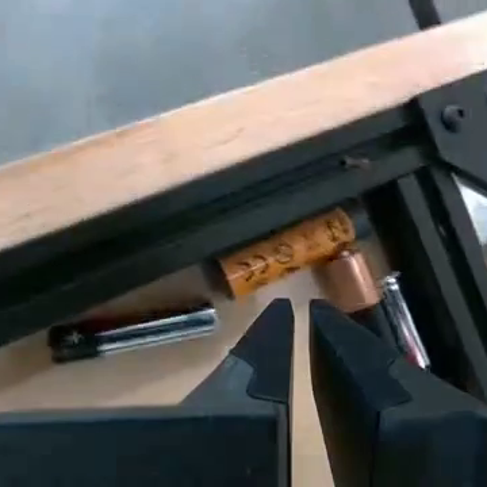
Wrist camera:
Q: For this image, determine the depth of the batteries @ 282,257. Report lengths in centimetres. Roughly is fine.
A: Close to 13 centimetres.
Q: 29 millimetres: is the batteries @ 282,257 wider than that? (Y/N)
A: N.
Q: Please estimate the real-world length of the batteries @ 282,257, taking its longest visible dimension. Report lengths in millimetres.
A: Probably 43 millimetres.
